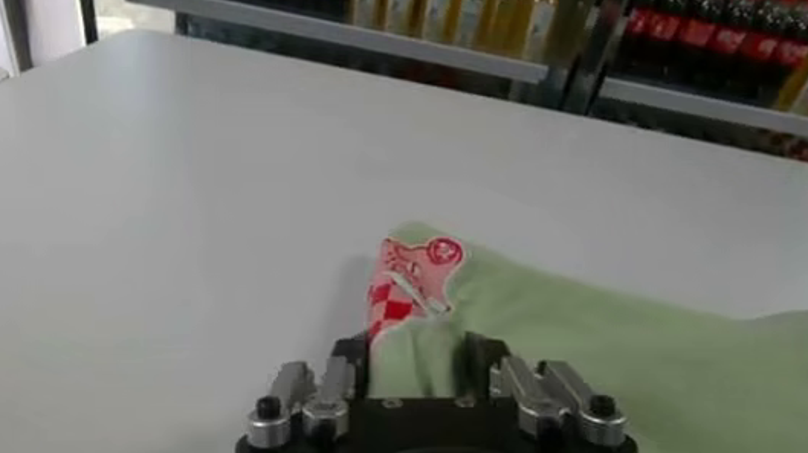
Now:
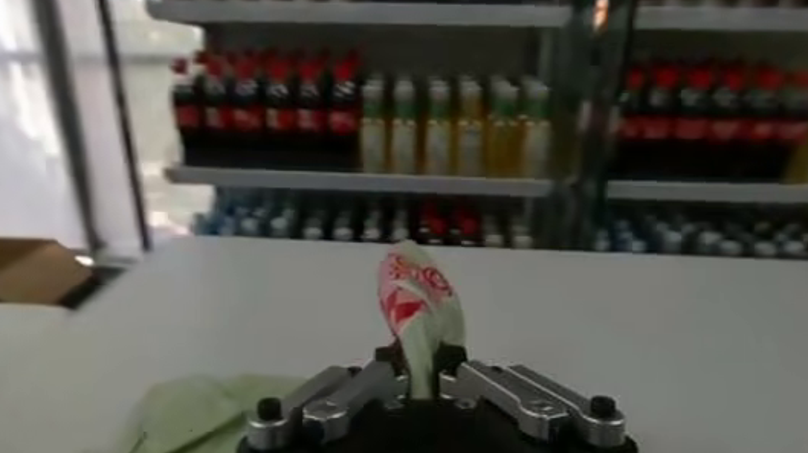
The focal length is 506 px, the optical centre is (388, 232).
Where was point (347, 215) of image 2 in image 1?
hidden
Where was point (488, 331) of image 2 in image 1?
[502, 172]
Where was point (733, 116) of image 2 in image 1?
[743, 28]
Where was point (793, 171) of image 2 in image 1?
[783, 97]
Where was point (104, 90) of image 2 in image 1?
out of view
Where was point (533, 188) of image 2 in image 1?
[528, 71]
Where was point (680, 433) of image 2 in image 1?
[701, 285]
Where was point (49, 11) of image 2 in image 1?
out of view
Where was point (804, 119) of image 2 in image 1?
[807, 43]
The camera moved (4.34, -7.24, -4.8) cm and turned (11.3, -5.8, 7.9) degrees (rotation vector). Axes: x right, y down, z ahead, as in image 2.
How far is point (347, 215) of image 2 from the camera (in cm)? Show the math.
Same point in image 1: hidden, so can't triangulate
Estimated depth ≈ 129.1 cm
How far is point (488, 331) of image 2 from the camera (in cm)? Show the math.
Same point in image 1: (502, 172)
Lens distortion: small
With the camera's turn undone = (502, 172) rotated by (-11.3, 5.8, -7.9) degrees = (554, 253)
Parallax in y = 253 - 331 = -78 px
Pixels from centre = 253 - 232 = 21 px
Depth = (focal length * move down - pixels from centre * move ahead) / parallax = (506 * (-7.24) - 21 * (-4.8)) / (-78) = (-3663.44 - (-100.8)) / (-78) = -3562.64 / (-78) = 45.7 cm
